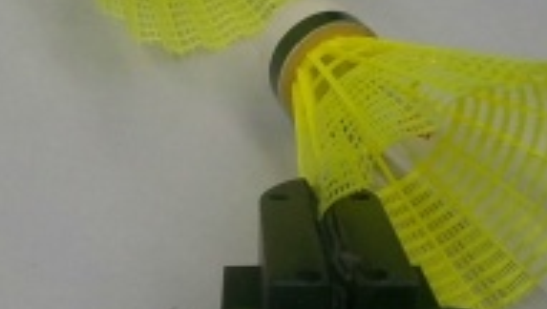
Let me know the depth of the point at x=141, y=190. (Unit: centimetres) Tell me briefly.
Around 14.6 cm.
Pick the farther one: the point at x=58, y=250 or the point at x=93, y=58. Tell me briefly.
Farther: the point at x=93, y=58
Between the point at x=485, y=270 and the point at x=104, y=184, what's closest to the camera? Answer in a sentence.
I'd say the point at x=485, y=270.
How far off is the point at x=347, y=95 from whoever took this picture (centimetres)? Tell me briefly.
Somewhere near 11.1 cm.
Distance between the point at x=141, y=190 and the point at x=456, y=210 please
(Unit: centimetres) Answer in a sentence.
It comes to 7.1 cm.
